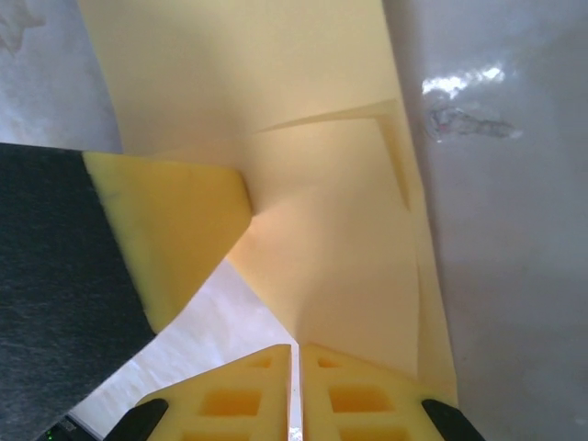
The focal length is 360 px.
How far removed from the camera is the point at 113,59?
0.362 ft

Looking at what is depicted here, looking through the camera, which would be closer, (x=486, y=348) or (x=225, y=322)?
(x=486, y=348)

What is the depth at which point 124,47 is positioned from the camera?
0.105m

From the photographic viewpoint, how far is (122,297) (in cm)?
5.4

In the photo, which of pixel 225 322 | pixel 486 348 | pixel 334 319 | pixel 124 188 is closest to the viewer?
pixel 124 188

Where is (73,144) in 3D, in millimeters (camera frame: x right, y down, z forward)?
(-89, -32, 144)

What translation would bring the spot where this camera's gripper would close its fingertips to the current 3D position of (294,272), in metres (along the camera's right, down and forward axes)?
(-0.001, -0.022, 0.004)

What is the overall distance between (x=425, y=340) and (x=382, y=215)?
30 mm

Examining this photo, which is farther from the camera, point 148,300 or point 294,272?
point 294,272

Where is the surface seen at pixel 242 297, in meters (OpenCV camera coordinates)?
(-0.017, 0.023, 0.115)

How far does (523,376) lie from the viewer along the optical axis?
0.071 m

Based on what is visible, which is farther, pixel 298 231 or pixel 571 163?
pixel 298 231

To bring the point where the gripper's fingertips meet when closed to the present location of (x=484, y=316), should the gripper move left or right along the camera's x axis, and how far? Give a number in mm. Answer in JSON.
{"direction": "right", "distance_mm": 37}

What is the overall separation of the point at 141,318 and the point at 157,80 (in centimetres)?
7.4

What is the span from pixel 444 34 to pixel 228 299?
0.095m

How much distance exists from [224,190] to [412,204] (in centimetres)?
4.2

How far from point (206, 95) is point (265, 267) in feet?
0.161

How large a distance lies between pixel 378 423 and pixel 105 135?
12.5 cm

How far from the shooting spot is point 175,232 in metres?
0.062

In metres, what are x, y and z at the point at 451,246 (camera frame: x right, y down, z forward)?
(0.031, 0.004, 0.070)

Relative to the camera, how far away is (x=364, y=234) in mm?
80

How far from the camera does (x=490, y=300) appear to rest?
2.75 inches

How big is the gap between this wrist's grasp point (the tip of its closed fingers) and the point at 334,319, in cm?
1.5

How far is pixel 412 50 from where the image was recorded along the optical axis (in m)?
0.062

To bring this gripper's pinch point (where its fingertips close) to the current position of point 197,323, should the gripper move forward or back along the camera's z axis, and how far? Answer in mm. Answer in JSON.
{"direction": "forward", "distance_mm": 43}

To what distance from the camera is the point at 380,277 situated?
8.2cm

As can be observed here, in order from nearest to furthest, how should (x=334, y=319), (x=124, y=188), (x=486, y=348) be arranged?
1. (x=124, y=188)
2. (x=486, y=348)
3. (x=334, y=319)
